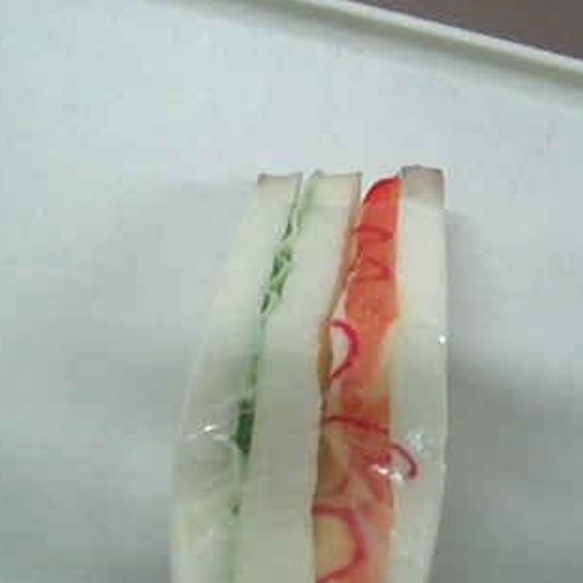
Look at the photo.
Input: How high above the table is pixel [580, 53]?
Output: 0.0 centimetres
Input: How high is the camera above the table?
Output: 23.1 centimetres
